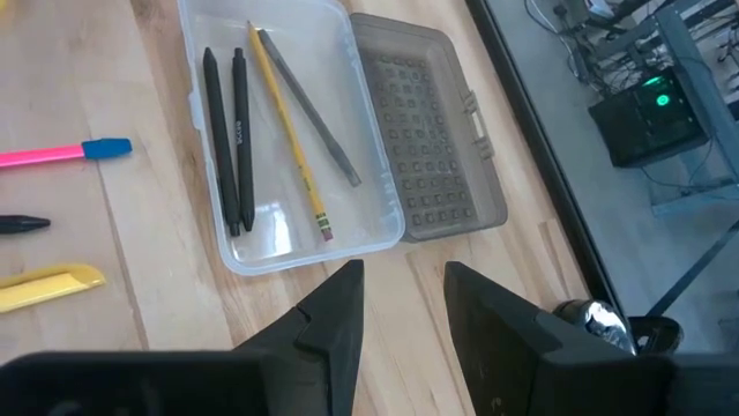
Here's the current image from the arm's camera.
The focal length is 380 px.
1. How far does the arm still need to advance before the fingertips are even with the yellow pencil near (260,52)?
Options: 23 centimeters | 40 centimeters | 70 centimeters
23 centimeters
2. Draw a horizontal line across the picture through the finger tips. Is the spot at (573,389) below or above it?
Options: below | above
below
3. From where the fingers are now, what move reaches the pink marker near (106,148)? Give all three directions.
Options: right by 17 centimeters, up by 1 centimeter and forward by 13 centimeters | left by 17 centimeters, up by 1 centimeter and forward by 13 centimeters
left by 17 centimeters, up by 1 centimeter and forward by 13 centimeters
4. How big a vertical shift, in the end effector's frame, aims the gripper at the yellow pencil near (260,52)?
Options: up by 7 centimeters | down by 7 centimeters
up by 7 centimeters
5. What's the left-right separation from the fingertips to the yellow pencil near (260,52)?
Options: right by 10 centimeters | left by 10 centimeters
left by 10 centimeters
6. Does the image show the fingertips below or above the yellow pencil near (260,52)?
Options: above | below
below
